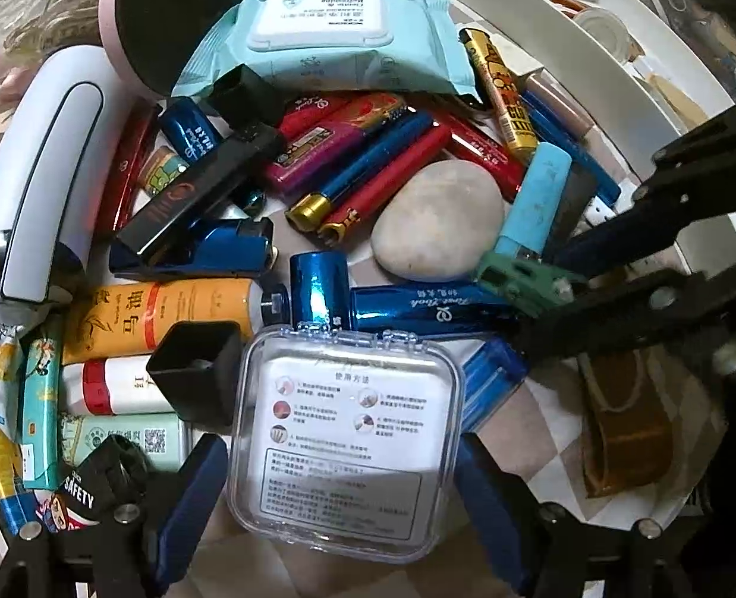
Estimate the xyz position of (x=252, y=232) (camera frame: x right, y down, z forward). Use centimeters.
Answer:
(-4.0, -2.4, 12.2)

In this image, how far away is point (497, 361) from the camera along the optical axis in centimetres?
13.1

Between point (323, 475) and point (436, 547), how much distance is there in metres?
0.05

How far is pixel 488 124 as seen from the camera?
0.574 feet

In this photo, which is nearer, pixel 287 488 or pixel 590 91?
pixel 287 488

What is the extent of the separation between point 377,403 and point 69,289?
13.4cm

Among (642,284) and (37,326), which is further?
(37,326)

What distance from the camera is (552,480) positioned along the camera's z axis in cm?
12.3

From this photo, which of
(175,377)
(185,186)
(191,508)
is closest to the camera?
(191,508)

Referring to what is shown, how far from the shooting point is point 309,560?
10.6 centimetres

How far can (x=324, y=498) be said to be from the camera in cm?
10.5

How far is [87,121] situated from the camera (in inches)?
4.30

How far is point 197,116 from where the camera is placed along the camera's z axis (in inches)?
5.90

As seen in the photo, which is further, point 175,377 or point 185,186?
point 185,186

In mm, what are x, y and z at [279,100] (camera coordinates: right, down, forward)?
(-39, -96, 152)

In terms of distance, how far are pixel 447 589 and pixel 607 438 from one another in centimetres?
8.6

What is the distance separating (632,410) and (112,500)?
0.20 meters

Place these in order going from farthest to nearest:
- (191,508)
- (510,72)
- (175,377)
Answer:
(510,72), (175,377), (191,508)

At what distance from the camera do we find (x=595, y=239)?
11.4 cm

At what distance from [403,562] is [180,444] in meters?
0.09

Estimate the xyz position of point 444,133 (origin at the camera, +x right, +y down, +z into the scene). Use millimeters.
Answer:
(37, -78, 157)

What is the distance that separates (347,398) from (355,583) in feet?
0.23

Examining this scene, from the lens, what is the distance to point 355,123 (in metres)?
0.15
